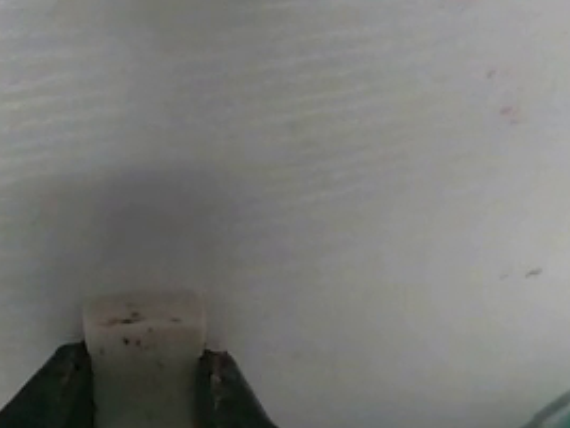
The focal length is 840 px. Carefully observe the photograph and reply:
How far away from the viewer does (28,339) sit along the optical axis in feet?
0.470

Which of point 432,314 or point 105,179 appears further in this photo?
point 432,314

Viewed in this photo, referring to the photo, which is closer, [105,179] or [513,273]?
[105,179]

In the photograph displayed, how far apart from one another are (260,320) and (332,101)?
4.1 cm

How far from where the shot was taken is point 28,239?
0.137 metres

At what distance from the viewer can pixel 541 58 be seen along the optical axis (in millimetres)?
142

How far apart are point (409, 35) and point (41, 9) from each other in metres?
0.057

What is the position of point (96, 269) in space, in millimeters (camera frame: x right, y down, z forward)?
(-32, 9, 141)

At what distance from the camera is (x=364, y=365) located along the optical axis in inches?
6.21

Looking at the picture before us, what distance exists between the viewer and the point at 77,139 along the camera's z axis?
0.434 ft

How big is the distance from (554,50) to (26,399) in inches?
3.88

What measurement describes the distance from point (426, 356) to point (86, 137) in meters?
0.075

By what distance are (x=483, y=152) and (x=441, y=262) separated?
0.068ft

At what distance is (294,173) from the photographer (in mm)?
141

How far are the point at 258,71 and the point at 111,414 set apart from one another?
5.9 centimetres

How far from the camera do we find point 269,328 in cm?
15.1

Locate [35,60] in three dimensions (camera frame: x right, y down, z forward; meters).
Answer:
(-0.038, -0.024, 0.126)

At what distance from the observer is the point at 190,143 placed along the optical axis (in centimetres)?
13.6

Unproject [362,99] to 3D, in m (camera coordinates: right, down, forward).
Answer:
(0.012, -0.018, 0.139)

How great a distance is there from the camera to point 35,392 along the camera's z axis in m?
0.112
